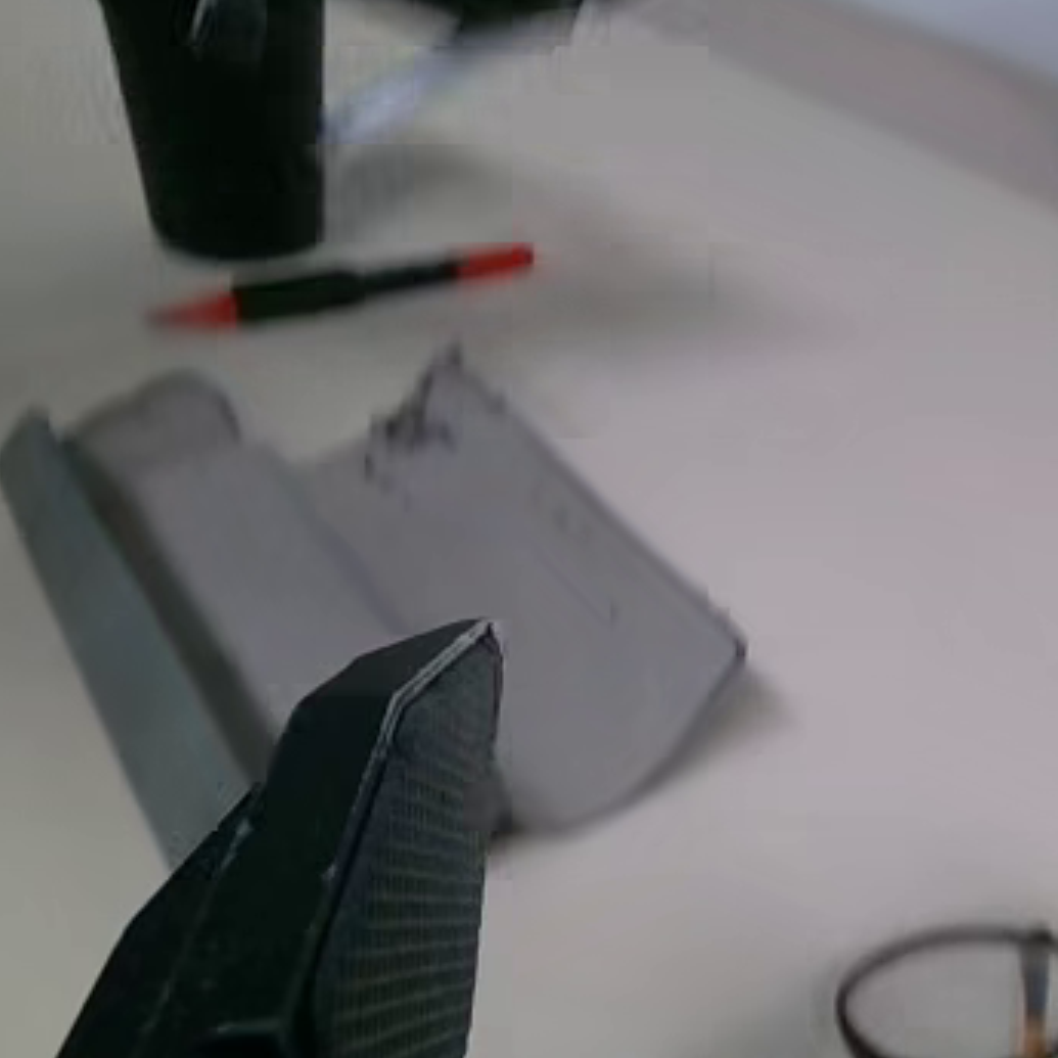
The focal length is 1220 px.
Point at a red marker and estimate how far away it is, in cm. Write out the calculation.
Location: (317, 292)
Endpoints: (155, 319), (533, 256)
Size in pixels = √((533 - 155)² + (319 - 256)²) = 383 px
True size ≈ 13.3 cm
Distance = focal length × true size / size in pixels = 1220 × 13.3 / 383 = 42.4 cm
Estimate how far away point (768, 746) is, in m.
0.271
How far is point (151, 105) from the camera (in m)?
0.388
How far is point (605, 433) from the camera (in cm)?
36.4
